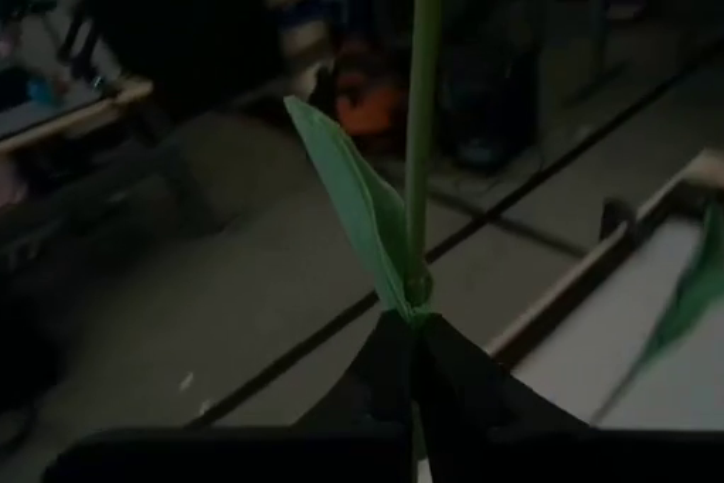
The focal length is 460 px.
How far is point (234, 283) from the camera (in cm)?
225.4
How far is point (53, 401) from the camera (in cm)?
187.2
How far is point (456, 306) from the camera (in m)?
1.768
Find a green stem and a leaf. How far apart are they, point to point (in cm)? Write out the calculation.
Green stem: at (425, 40), depth ≈ 9.9 cm
Leaf: at (369, 206), depth ≈ 10.6 cm
Offset in the image plane ≈ 3.7 cm
Depth offset = 10.6 − 9.9 = 0.7 cm
Total distance = √(offset in the image plane² + depth offset²) = √(3.7² + 0.7²) = 3.8 cm
